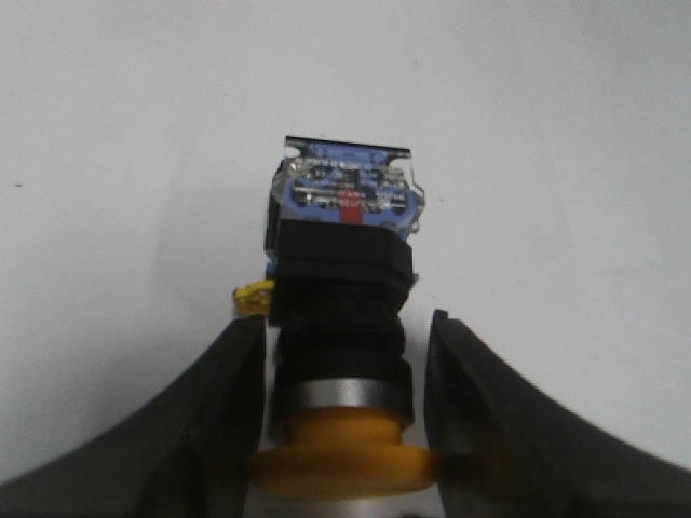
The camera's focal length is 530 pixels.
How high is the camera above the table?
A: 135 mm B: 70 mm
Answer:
A
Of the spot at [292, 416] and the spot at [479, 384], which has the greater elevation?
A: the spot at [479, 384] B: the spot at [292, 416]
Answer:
A
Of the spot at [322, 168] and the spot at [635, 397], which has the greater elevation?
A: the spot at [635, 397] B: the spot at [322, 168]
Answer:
B
